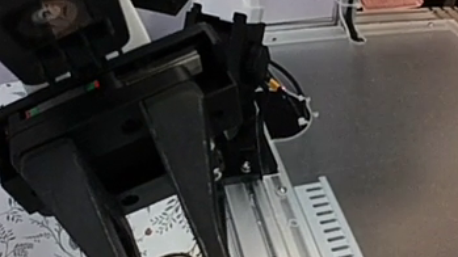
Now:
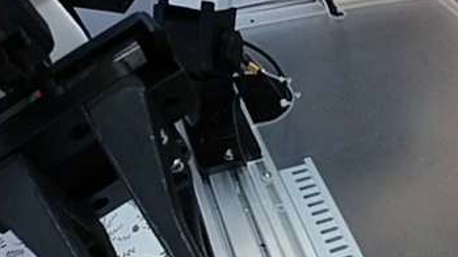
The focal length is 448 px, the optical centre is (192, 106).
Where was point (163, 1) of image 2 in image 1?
[196, 10]
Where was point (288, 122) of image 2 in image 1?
[304, 140]
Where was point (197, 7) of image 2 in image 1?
[229, 18]
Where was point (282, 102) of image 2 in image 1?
[300, 121]
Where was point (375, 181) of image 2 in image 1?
[387, 204]
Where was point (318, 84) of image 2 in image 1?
[336, 106]
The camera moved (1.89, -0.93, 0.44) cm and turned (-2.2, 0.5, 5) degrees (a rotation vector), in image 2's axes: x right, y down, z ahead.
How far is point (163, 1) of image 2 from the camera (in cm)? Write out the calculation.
In image 1: (196, 10)
Lens distortion: small
With the camera's turn undone = (196, 10) rotated by (2.2, -0.5, -5) degrees = (183, -8)
Disparity in x = 183 − 163 = 20 px
Pixels from centre = 183 − 192 = -9 px
Depth = (focal length × move right − pixels from centre × move ahead) / disparity = (448 × 1.89 − (-9) × 0.44) / 20 = (846.72 − (-3.96)) / 20 = 850.68 / 20 = 42.5 cm
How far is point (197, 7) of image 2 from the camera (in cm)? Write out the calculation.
In image 1: (229, 18)
Lens distortion: small
With the camera's turn undone = (229, 18) rotated by (2.2, -0.5, -5) degrees = (217, -3)
Disparity in x = 217 − 197 = 20 px
Pixels from centre = 217 − 192 = 25 px
Depth = (focal length × move right − pixels from centre × move ahead) / disparity = (448 × 1.89 − 25 × 0.44) / 20 = (846.72 − 11) / 20 = 835.72 / 20 = 41.8 cm
